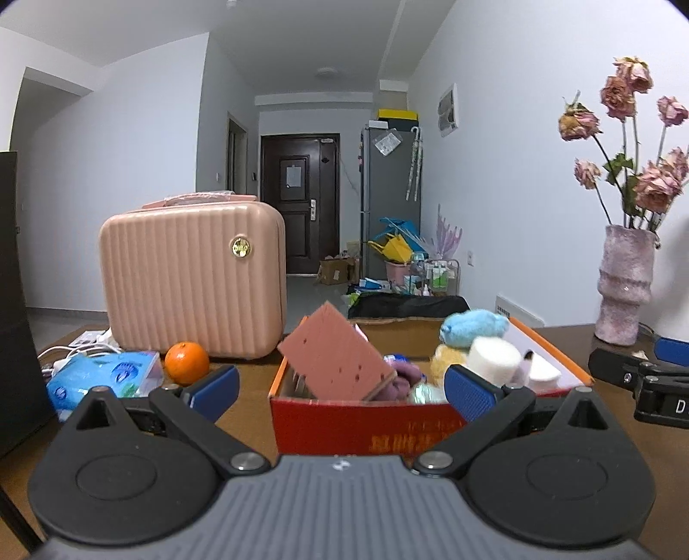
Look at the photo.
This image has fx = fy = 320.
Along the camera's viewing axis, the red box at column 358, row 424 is 25.9cm out.
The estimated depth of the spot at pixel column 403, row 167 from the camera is 288.1cm.
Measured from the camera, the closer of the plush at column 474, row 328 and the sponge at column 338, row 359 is the sponge.
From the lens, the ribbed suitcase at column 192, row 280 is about 42.9cm away.
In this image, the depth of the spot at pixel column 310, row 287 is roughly 416.3cm.
